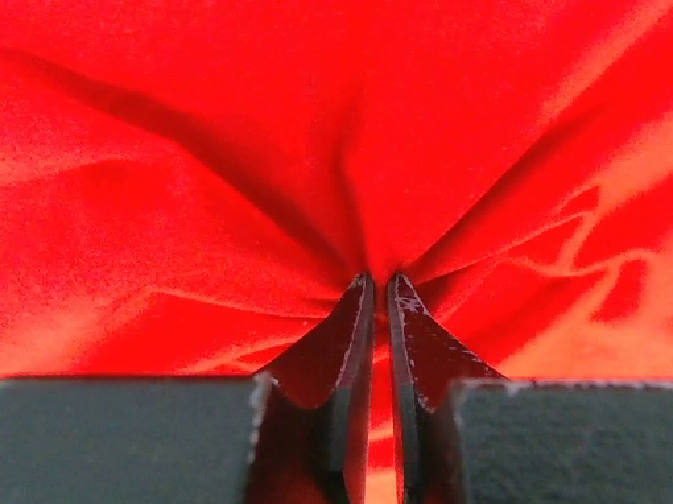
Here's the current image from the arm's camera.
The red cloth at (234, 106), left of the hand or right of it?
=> Left
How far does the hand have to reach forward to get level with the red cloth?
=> 2.0 cm
